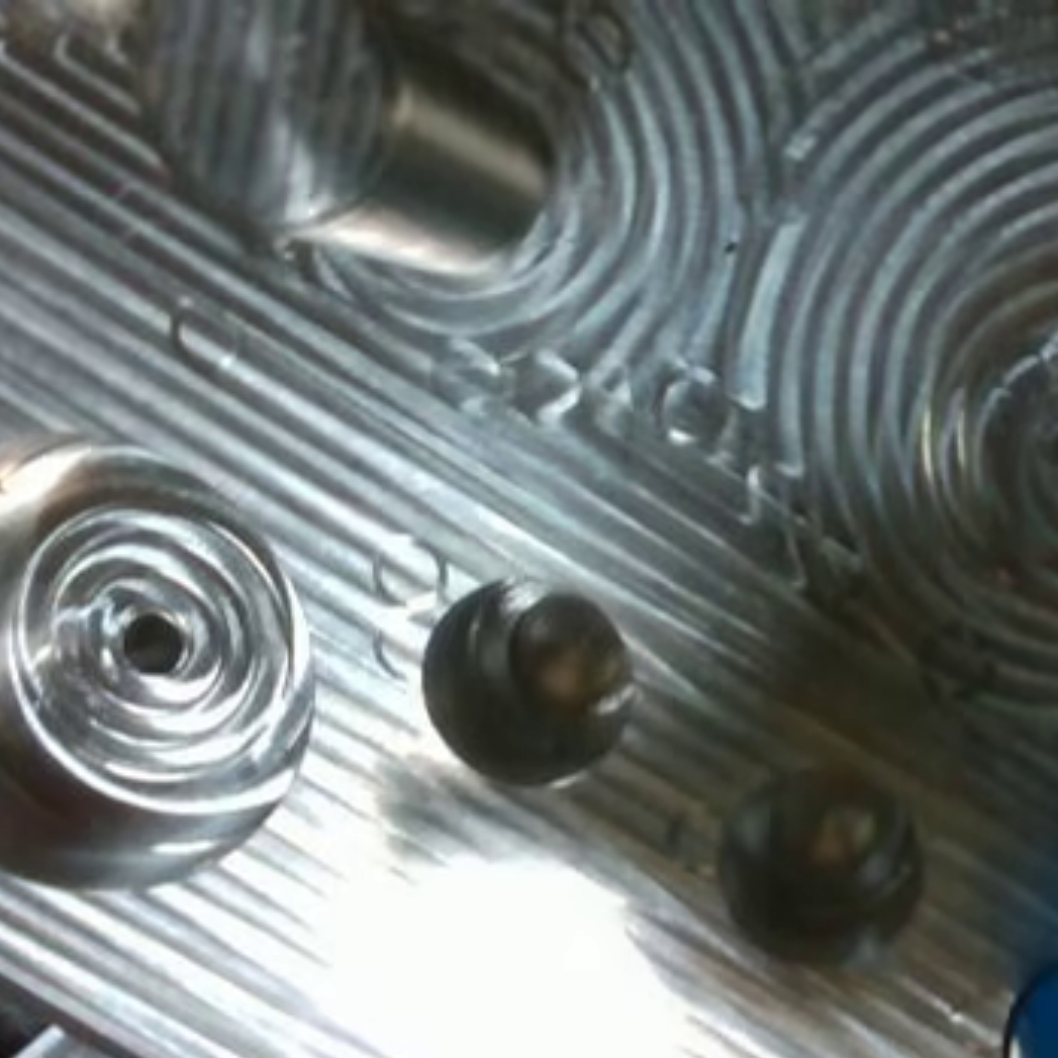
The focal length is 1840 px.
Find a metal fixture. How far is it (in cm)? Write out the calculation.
Position in the image: (83, 644)
Opposite edges: (83, 444), (83, 886)
Size in the image = 886 − 444 = 442 px
True size ≈ 4.0 cm
Distance from the camera = focal length × true size ÷ size in the image = 1840 × 4.0 ÷ 442 = 16.7 cm
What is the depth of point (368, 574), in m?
0.163
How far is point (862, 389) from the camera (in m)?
0.157
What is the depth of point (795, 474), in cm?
15.9
